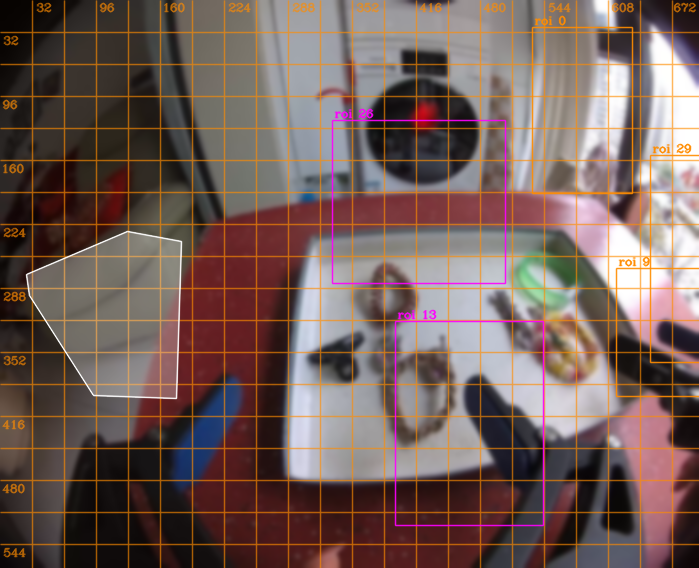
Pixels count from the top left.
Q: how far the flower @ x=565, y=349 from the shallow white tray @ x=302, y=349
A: ~205mm
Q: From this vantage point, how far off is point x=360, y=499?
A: ~131mm
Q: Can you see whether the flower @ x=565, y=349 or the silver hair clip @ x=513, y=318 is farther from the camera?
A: the silver hair clip
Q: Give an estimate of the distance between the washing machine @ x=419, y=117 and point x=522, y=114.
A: ~665mm
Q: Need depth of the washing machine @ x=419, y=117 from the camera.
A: ~897mm
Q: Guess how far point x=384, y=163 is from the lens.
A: ~1048mm
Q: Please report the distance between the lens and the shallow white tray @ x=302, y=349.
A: ~187mm
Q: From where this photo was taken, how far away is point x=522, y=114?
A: ~952mm
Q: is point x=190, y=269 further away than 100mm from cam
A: yes
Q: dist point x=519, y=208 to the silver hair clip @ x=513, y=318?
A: ~247mm
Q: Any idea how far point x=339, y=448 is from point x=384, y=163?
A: ~1132mm
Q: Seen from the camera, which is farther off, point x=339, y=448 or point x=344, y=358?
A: point x=344, y=358
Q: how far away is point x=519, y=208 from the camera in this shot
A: ~343mm
